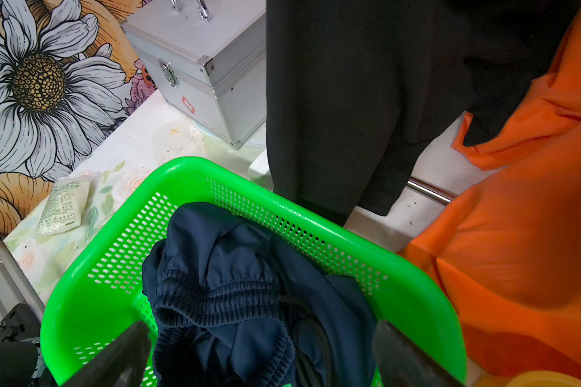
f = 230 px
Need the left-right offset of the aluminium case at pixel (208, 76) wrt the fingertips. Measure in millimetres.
Around 74 millimetres left.
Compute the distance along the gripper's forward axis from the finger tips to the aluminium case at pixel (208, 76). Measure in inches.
The aluminium case at pixel (208, 76) is 11.3 inches ahead.
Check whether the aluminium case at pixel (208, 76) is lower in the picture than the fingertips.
No.
